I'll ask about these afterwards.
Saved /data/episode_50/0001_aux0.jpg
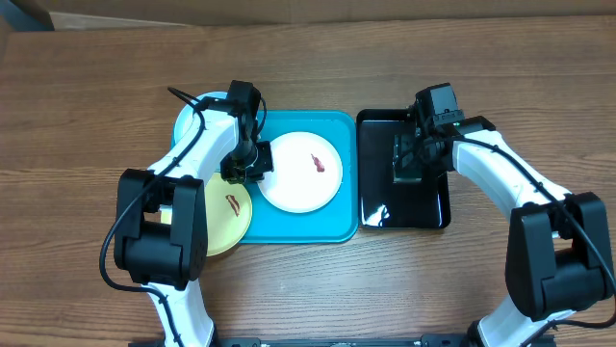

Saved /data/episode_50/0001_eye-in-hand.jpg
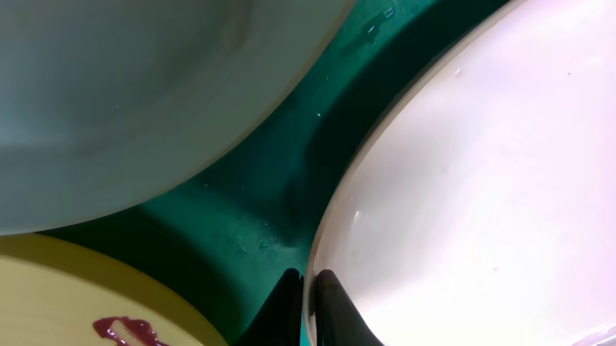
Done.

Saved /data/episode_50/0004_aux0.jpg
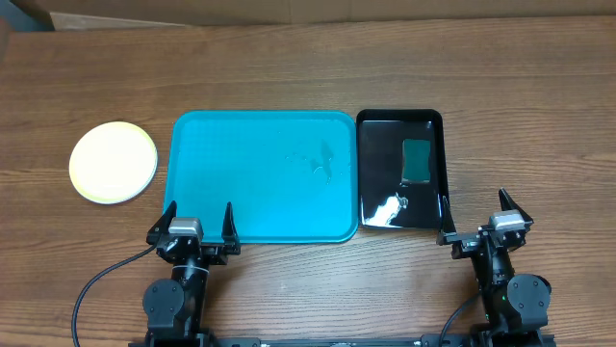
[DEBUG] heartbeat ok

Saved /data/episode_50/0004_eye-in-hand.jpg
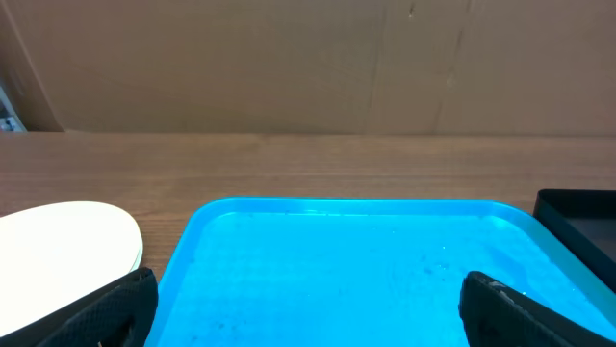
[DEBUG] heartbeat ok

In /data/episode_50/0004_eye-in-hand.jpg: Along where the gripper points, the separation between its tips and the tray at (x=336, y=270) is 16.7 cm.
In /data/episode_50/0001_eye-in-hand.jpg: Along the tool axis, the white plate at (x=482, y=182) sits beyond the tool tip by 2.0 cm.
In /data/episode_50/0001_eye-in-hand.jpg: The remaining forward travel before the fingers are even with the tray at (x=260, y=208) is 1.2 cm.
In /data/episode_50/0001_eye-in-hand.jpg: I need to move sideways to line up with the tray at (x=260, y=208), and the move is 1.4 cm to the left.
